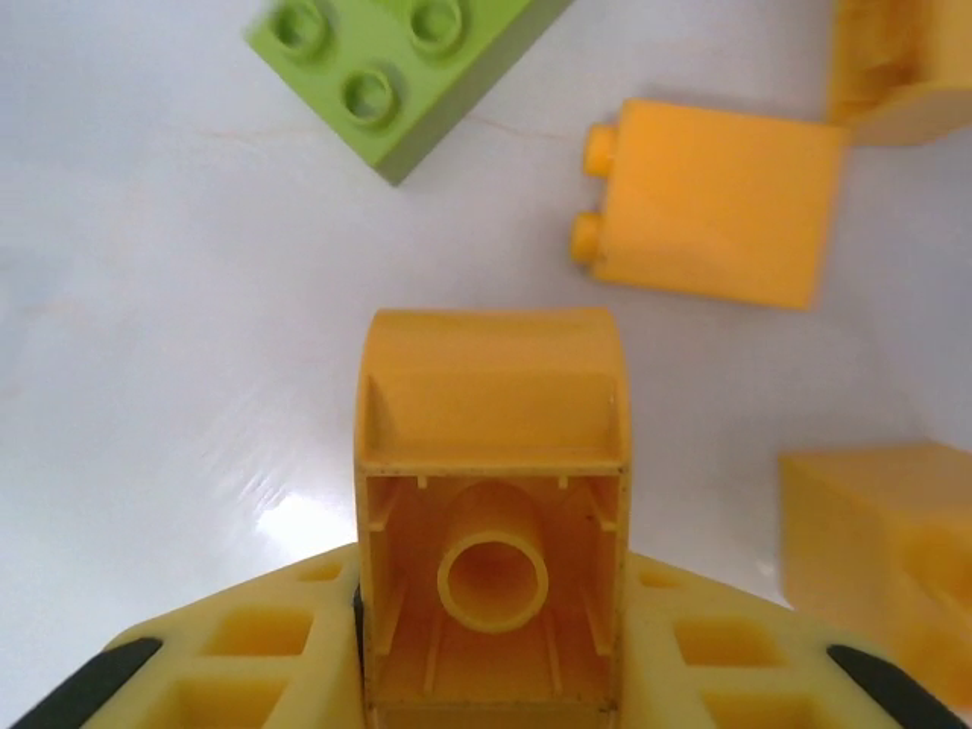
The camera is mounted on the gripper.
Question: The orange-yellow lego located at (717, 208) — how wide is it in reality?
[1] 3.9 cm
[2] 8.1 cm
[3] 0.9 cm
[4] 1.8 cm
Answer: [1] 3.9 cm

